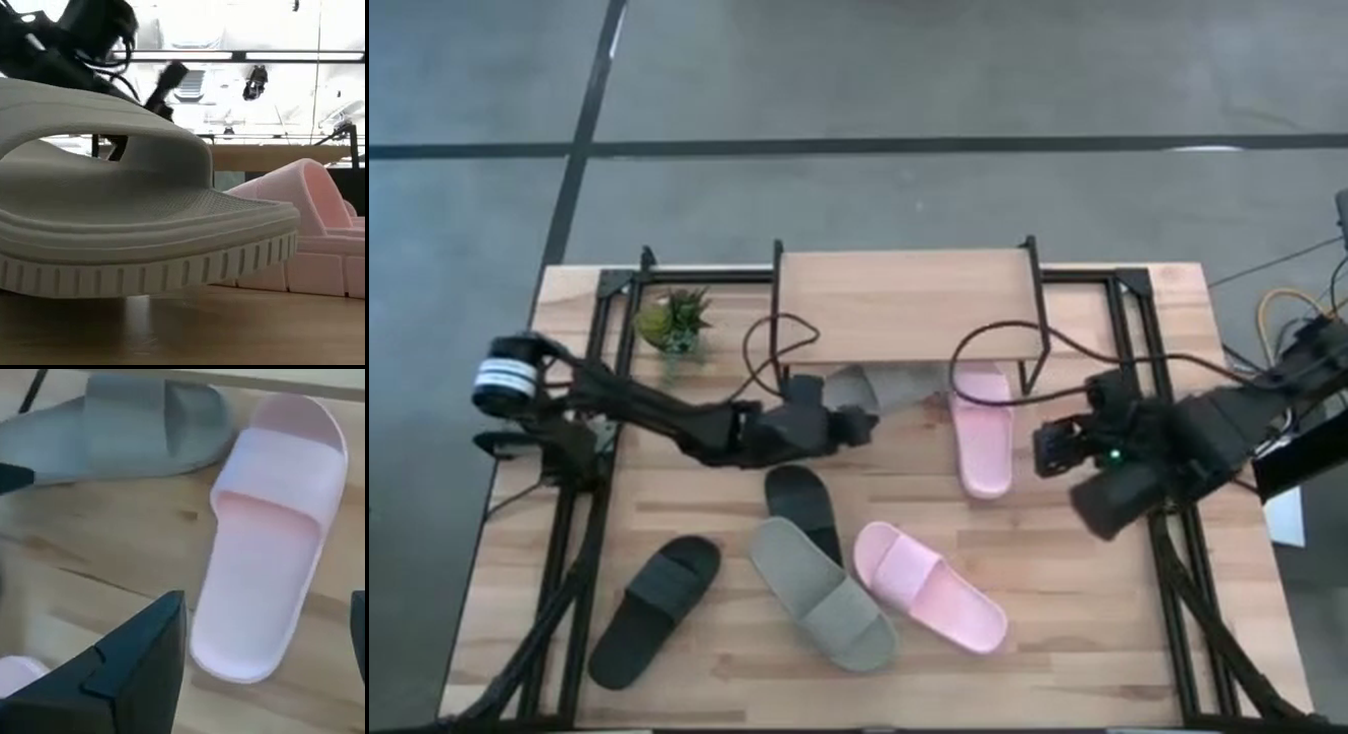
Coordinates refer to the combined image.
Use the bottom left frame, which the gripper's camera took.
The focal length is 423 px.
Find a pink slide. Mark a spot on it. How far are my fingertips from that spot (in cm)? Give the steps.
Where the fingertips would meet: at (280, 611), depth ~ 10.9 cm
Pink slide: at (267, 545), depth ~ 34.4 cm
Forward = object depth - fingertip depth = 34.4 - 10.9 = 23.5 cm
Right of the fingertips ~ 1.2 cm
Down from the fingertips ~ -1.4 cm
Total distance = sqrt(forward**2 + right**2 + down**2) = sqrt(23.5**2 + 1.2**2 + (-1.4)**2) = 23.6 cm
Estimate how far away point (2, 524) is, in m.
0.44
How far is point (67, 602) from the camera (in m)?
0.40
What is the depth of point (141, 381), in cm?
38.9
